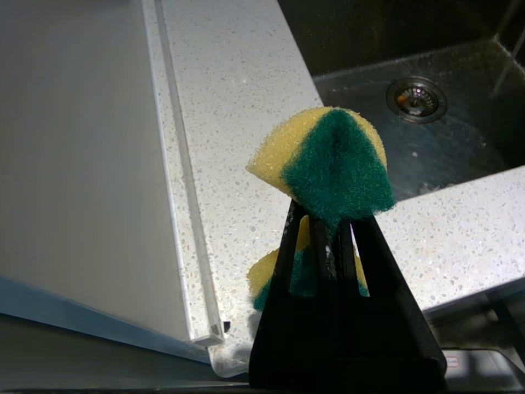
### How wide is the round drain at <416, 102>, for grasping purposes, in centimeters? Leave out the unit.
11.8

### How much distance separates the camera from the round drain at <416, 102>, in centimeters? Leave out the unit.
69.6

